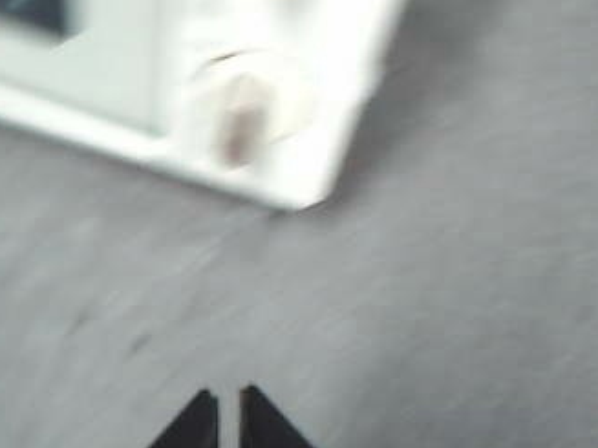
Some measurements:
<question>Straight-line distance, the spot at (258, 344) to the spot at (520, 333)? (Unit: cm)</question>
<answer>10.5</answer>
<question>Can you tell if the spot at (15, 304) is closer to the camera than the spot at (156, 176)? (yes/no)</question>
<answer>Yes.</answer>
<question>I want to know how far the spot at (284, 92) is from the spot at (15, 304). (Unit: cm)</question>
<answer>13.0</answer>
